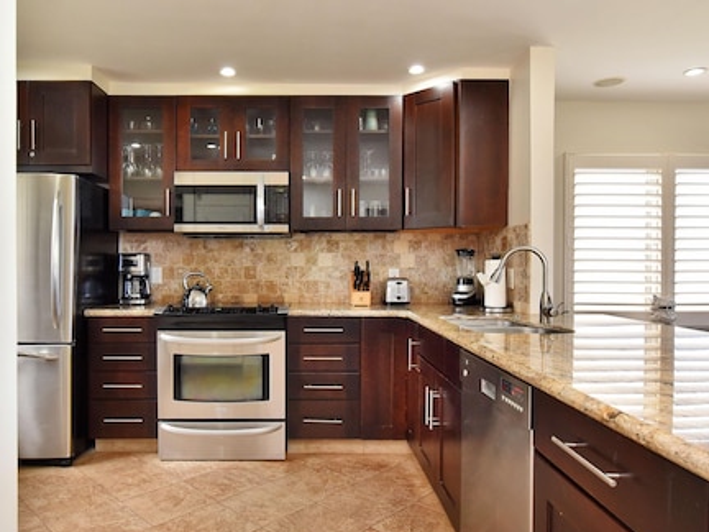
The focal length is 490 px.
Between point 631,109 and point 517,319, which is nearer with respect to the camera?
point 517,319

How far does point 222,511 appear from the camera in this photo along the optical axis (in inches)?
89.6

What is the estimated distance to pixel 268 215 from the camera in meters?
3.31

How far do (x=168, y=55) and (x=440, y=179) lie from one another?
1809 mm

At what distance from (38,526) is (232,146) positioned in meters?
2.40

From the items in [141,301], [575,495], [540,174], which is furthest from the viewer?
[141,301]

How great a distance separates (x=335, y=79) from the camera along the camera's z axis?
334cm

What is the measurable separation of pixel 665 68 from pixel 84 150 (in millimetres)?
3680

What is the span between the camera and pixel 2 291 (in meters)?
1.05

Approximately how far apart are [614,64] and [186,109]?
2.75 metres

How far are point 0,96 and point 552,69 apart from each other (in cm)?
275

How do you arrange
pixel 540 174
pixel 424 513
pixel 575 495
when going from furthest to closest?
pixel 540 174, pixel 424 513, pixel 575 495

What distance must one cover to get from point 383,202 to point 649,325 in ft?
6.01

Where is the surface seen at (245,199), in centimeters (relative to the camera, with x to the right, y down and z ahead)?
(-73, -43, 330)

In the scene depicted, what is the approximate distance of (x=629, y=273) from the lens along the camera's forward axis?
3687 millimetres

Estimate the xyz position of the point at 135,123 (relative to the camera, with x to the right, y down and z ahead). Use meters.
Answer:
(-1.47, -0.94, 3.35)

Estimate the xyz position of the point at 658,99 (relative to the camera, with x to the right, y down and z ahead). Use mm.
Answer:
(2270, -1230, 3848)

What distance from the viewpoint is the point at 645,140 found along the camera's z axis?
3906mm

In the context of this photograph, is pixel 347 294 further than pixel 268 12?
Yes

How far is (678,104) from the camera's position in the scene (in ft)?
12.9

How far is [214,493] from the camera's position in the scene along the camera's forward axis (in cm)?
247

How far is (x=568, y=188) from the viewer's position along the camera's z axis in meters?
3.73

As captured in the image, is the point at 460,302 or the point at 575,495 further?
the point at 460,302
